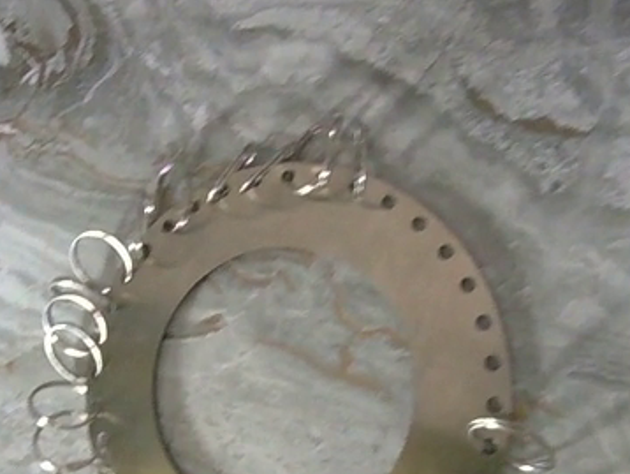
From where the camera sits, does pixel (108, 136) lie nearer than pixel (600, 420)? True or false?
false

quick check: pixel (586, 231) or pixel (213, 263) closer to cam? Answer in a sentence.
Pixel (586, 231) is closer.

How far off is pixel (148, 275) from whoever took this picture, in cm? Answer in a sentence.
The depth is 23.1 cm.

the camera and pixel (278, 90) less than 12 cm apart? True or false?
false

does pixel (465, 141) sit further than 8 cm away from the lens
True or false?
true

